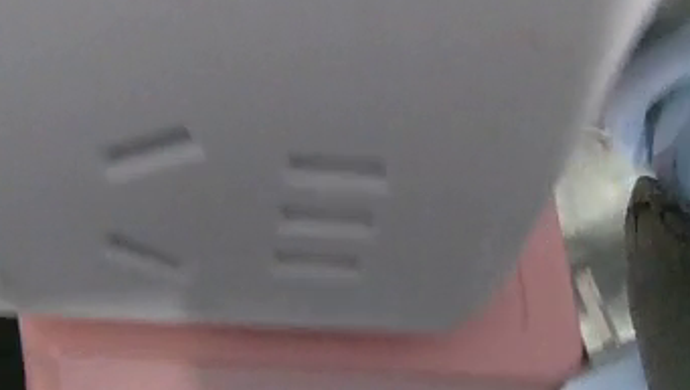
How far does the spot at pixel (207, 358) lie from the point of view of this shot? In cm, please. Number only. 9.0
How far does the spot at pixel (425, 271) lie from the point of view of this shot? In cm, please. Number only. 8.0
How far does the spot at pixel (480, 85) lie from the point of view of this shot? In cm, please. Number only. 6.1
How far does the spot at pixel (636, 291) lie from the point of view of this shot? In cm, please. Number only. 13.8
